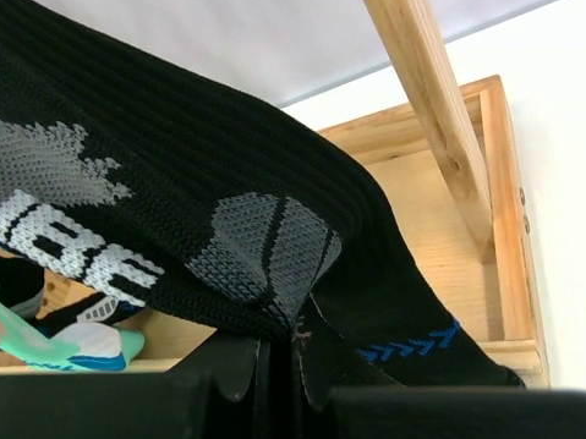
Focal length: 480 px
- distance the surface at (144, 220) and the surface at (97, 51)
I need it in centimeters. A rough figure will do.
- 5 cm
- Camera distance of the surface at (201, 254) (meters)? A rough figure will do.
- 0.10 m
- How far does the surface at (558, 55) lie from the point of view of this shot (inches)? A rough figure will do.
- 17 in
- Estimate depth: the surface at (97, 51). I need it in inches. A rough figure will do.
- 5 in
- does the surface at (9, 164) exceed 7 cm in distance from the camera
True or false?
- true
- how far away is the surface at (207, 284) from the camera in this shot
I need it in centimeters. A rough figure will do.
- 10 cm
